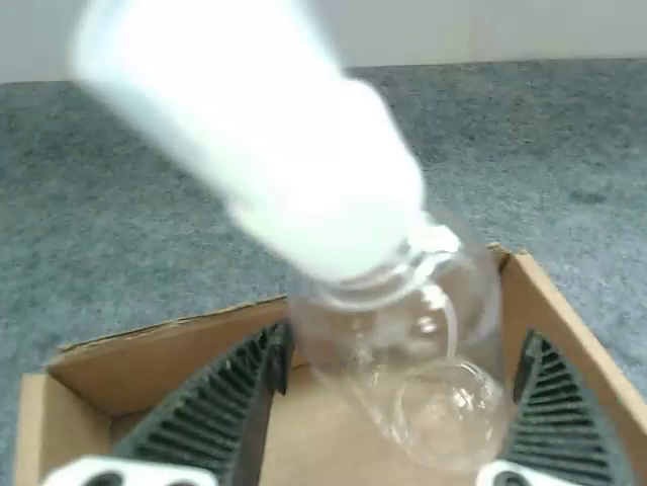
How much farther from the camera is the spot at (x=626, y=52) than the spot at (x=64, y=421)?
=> 205 mm
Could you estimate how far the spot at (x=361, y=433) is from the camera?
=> 154 mm
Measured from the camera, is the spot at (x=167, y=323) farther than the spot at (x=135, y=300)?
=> no
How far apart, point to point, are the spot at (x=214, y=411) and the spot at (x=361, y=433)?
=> 80 mm
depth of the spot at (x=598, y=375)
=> 130 mm
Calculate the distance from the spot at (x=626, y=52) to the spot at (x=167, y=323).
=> 363 mm
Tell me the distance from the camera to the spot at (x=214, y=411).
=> 88 mm
